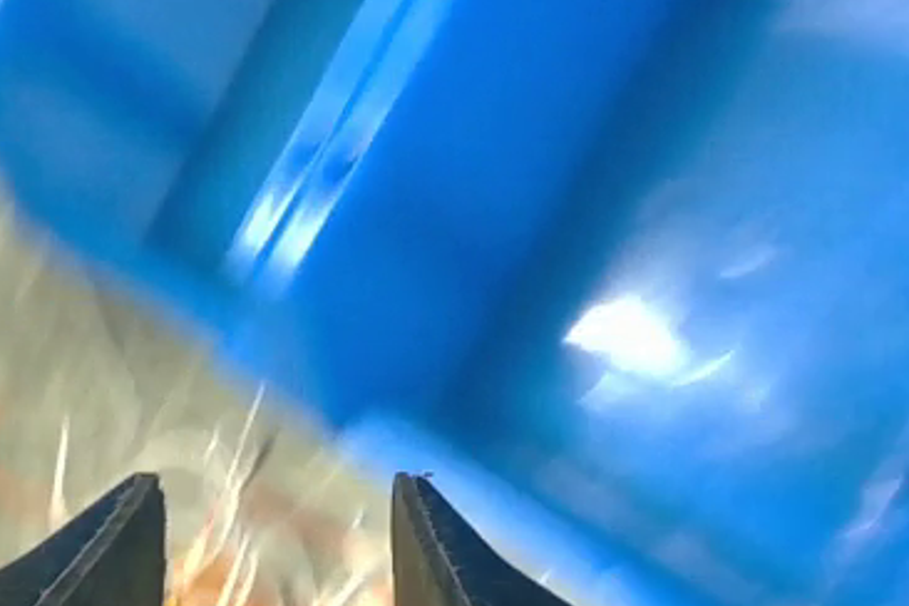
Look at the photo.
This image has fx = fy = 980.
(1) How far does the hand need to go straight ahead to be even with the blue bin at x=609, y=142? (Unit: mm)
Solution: 184
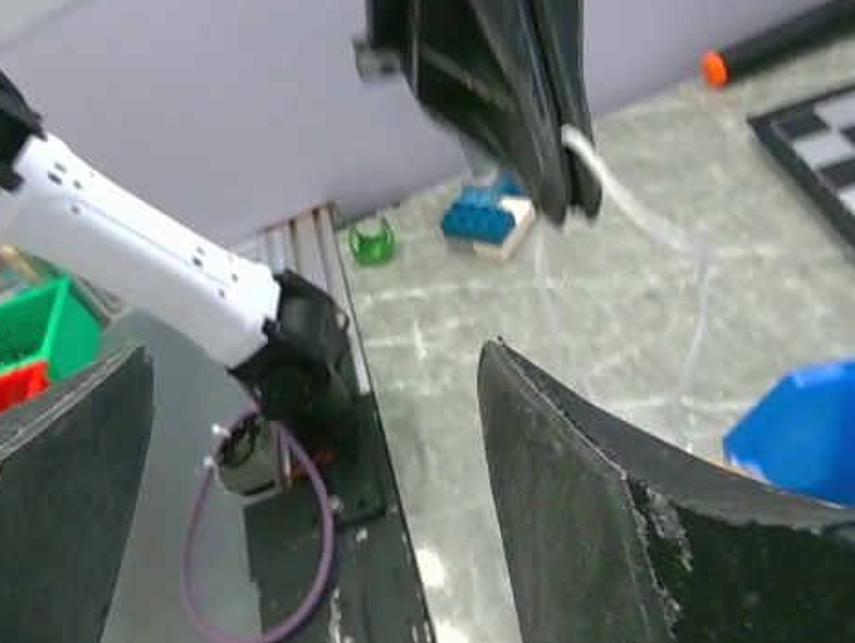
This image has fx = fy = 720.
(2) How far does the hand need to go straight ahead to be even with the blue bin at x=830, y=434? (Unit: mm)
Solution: 109
